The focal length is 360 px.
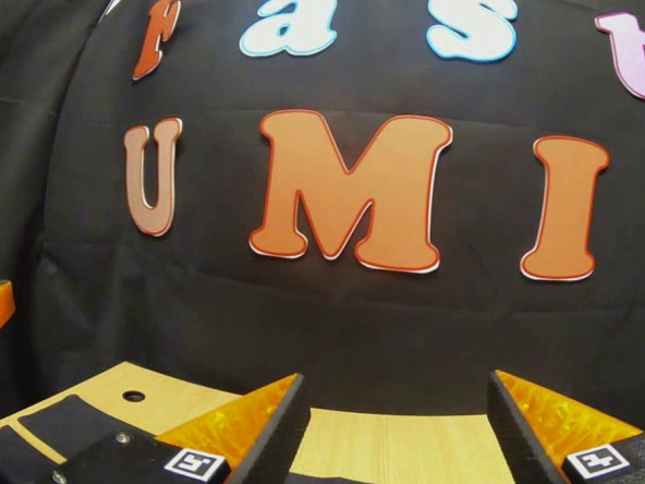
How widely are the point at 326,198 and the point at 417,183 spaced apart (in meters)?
0.170

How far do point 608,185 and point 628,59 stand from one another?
0.382m

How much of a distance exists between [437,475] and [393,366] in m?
0.272

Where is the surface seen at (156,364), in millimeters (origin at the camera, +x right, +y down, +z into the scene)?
(-465, 372, 820)

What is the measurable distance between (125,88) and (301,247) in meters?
0.710

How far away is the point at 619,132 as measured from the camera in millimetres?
491

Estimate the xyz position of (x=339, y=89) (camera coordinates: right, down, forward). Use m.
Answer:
(0.022, -0.336, 0.627)

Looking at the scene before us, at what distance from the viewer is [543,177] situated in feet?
1.788

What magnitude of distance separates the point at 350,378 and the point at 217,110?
708 millimetres

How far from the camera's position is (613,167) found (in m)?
0.504

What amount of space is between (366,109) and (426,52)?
0.610ft

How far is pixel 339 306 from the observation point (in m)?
0.669

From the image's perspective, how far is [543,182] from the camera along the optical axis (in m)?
0.546

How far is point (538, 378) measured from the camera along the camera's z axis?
0.591 meters

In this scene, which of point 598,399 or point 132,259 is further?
point 132,259

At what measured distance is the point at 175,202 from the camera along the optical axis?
752 mm

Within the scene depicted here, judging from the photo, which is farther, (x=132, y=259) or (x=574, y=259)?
(x=132, y=259)

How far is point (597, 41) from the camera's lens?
1.552ft

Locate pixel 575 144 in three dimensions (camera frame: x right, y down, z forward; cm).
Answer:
(47.8, -21.3, 51.6)

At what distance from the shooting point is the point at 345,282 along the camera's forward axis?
65.9 cm

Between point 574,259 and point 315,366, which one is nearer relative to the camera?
point 574,259
